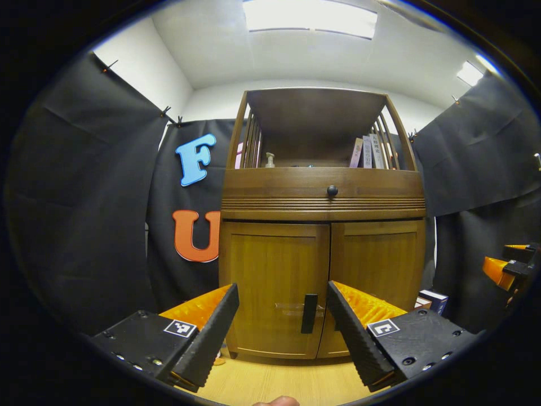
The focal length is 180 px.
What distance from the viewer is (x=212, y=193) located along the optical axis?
2.938ft

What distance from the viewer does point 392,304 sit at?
31.2cm

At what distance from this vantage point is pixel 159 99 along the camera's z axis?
3.600 feet

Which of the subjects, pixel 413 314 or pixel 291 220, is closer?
pixel 413 314

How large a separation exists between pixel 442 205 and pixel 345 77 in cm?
156.9

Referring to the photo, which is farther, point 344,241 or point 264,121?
point 264,121

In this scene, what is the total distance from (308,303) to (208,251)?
0.629 m

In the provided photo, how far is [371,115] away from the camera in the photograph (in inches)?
23.56

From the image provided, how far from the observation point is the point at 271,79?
56.12 inches

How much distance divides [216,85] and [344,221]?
79.20 inches

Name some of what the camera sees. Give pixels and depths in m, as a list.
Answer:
- wooden double-door shoe cabinet [323,208]: 0.388 m
- dark upright handle [309,313]: 0.334 m

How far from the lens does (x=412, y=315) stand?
0.055 metres

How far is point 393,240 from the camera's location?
346 mm

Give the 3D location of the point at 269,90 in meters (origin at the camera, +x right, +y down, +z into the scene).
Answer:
(-0.015, -0.488, 0.567)

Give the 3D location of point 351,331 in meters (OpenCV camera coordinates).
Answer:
(0.043, 0.083, 0.069)

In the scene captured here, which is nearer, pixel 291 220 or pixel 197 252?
pixel 291 220

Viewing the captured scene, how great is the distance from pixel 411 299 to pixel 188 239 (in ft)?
3.096

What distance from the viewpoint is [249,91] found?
22.63 inches
